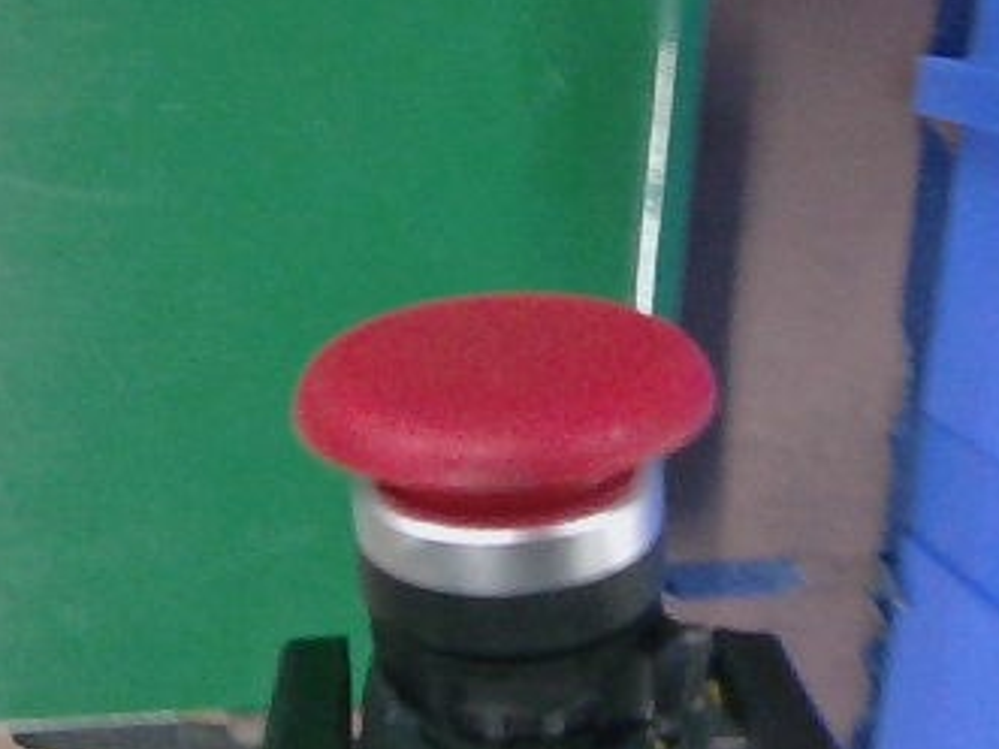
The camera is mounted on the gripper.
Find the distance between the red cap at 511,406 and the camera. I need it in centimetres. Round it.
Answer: About 13 cm.
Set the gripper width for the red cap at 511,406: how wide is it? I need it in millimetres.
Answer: About 40 mm.
